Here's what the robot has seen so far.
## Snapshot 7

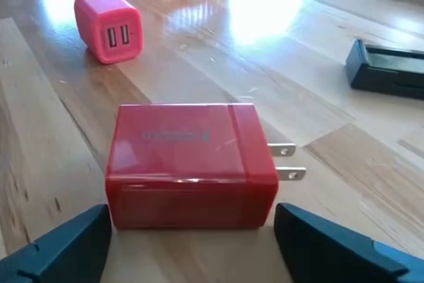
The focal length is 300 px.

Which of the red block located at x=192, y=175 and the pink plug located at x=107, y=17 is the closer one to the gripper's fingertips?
red block
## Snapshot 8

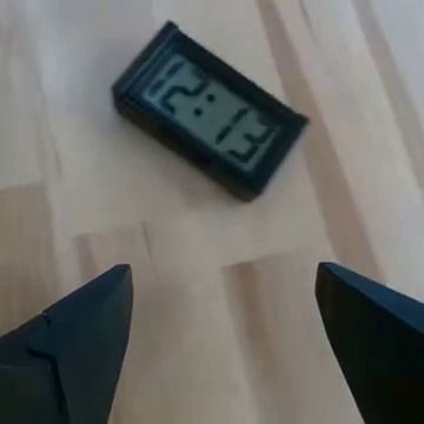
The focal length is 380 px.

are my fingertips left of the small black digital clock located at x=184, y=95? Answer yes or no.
no
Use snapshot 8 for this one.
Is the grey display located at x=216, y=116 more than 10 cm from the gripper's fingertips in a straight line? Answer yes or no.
no
